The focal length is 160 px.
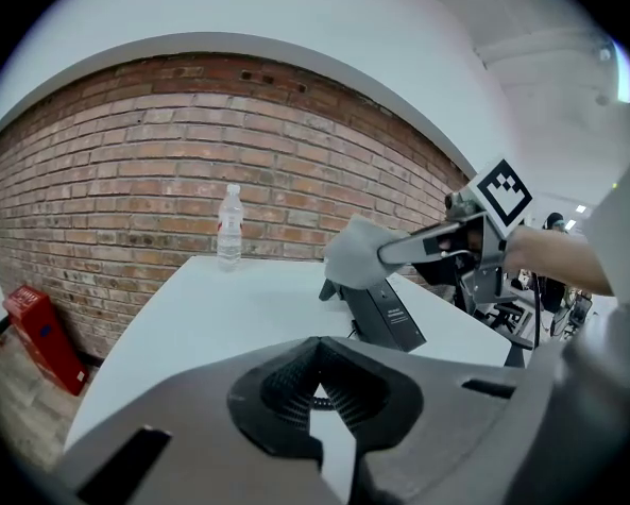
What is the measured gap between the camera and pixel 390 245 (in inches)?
7.52

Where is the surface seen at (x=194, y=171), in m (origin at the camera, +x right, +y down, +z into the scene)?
(-0.372, -0.255, 0.406)

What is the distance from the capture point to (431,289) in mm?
1011

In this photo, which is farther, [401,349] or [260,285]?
[260,285]

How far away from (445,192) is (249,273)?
1.16m

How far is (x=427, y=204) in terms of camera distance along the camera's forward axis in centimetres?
77.4

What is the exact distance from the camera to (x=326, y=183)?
0.56m

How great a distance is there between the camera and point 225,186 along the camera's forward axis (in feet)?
1.49

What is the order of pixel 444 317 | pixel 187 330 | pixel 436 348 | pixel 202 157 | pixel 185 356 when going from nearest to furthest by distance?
pixel 185 356 < pixel 187 330 < pixel 436 348 < pixel 444 317 < pixel 202 157

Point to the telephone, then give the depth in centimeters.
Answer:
[386,314], 24.6 centimeters

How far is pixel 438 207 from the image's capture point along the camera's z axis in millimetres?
817

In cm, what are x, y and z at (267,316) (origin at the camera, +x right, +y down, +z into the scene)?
(-8.8, 11.6, 27.4)

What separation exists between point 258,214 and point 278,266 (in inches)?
7.35

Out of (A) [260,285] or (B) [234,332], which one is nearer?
(B) [234,332]

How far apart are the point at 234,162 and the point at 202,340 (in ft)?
1.62

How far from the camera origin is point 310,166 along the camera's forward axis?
52.5 centimetres

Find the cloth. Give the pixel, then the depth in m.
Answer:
(356, 254), 0.218 m

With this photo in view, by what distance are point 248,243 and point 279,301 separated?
0.28 m

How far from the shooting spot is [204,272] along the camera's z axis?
0.38 metres
